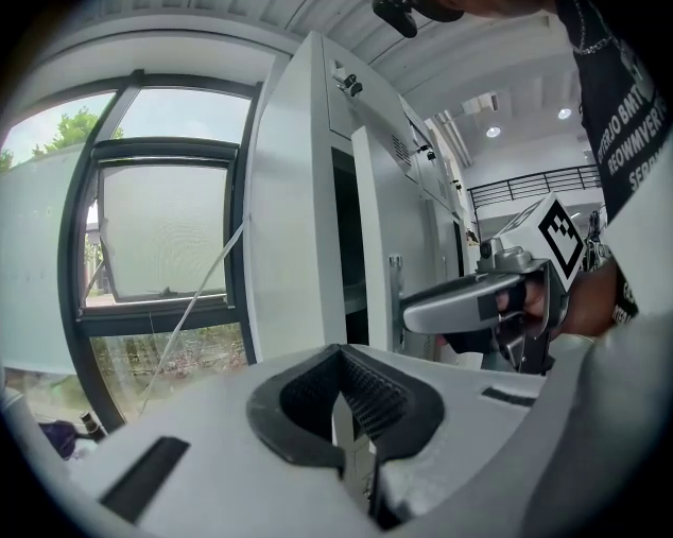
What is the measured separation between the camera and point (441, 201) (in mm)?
447

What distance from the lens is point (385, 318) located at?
5.52 inches

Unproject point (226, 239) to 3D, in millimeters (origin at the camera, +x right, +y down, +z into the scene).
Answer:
(-545, -147, 701)

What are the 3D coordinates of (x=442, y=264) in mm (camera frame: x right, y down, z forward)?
(261, -10, 355)

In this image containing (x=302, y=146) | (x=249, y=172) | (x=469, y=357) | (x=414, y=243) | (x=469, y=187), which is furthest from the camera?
(x=469, y=187)

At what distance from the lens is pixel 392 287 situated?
154 mm

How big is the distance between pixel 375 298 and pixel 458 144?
278.91 inches

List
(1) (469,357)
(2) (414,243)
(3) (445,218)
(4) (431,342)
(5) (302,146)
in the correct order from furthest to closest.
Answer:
(1) (469,357) > (3) (445,218) > (4) (431,342) > (2) (414,243) > (5) (302,146)

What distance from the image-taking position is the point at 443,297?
0.119 m

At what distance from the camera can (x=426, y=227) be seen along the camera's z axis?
0.297m

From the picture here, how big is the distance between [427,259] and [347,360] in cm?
25.5

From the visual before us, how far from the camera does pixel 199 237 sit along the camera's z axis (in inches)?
26.81

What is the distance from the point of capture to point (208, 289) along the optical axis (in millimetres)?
664

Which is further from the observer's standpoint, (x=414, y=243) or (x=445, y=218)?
(x=445, y=218)

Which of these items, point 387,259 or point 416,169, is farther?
point 416,169

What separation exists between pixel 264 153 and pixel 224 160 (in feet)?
1.999

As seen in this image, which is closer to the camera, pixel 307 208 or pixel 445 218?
pixel 307 208

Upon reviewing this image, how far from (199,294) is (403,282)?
1.795ft

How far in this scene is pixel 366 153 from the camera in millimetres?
145

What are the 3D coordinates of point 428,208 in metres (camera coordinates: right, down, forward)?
(0.229, -0.151, 0.354)

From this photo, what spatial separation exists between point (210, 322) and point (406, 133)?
100.7cm

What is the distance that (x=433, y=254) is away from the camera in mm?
330
